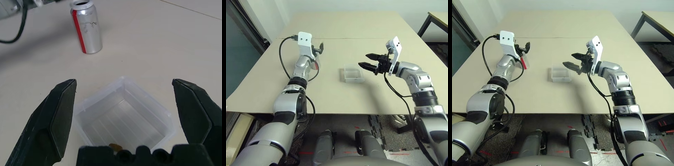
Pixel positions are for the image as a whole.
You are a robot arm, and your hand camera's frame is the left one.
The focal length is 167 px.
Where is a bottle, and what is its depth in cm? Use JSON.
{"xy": [87, 25], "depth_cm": 35.1}
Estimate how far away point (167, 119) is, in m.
0.23
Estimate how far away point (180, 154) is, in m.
0.06
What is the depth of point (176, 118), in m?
0.25
